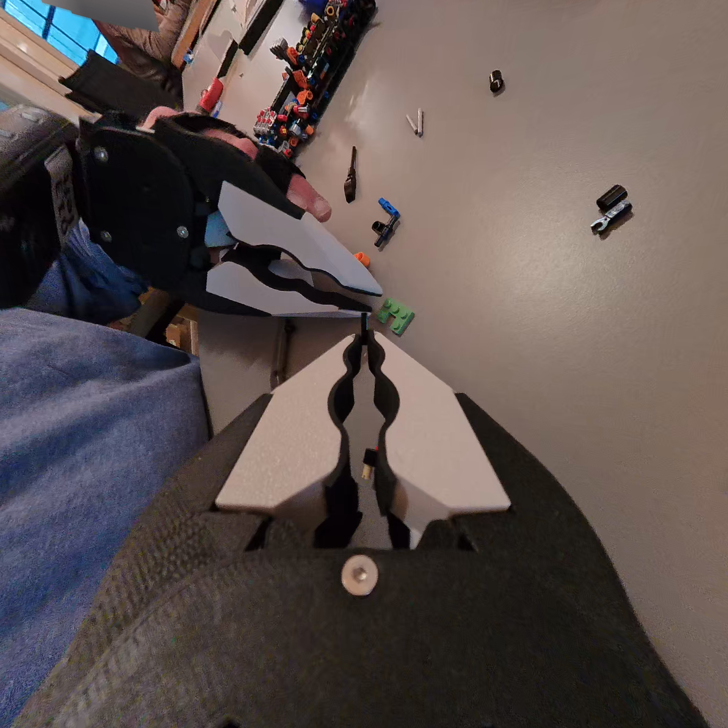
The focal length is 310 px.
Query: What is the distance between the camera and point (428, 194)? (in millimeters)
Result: 206 millimeters.
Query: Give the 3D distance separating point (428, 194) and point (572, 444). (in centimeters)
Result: 17.4 centimeters.
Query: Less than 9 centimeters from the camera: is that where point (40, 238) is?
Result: No.
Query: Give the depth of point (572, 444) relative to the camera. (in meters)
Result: 0.122 meters.
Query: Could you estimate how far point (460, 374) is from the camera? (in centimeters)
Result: 16.0 centimeters.
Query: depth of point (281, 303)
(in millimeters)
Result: 191 millimeters.
